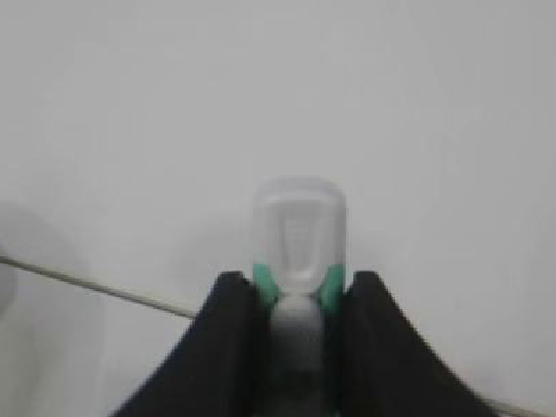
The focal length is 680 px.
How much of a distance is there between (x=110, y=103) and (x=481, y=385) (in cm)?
26.8

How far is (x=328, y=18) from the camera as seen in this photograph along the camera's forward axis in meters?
0.455

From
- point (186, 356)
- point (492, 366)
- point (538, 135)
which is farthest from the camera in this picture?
point (538, 135)

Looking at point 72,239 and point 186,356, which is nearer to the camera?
point 186,356

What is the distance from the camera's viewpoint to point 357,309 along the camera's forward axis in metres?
0.102

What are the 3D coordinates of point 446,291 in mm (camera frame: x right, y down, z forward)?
(75, 37, 307)

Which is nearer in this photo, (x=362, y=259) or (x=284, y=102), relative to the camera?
(x=362, y=259)

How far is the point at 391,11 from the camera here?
452 millimetres

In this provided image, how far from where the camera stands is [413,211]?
33.8 cm

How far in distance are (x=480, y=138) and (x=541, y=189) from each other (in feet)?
0.149

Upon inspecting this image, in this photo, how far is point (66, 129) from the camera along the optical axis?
406mm

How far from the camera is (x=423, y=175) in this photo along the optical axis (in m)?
0.353

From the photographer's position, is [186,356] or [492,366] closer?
[186,356]

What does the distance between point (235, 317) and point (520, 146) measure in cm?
29.7

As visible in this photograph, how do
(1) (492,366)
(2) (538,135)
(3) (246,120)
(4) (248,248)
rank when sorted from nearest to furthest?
(1) (492,366)
(4) (248,248)
(2) (538,135)
(3) (246,120)

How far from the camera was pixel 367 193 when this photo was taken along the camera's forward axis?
1.147 feet

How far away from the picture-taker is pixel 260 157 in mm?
375

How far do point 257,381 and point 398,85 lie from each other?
0.316 m

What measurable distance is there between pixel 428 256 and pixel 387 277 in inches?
0.90

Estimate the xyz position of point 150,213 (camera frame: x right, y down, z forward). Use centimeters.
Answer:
(-6.6, 0.2, 35.7)

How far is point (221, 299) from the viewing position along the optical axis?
4.16 inches

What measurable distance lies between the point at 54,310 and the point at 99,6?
10.15 inches

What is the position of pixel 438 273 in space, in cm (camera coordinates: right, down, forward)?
(7.3, 2.9, 31.4)
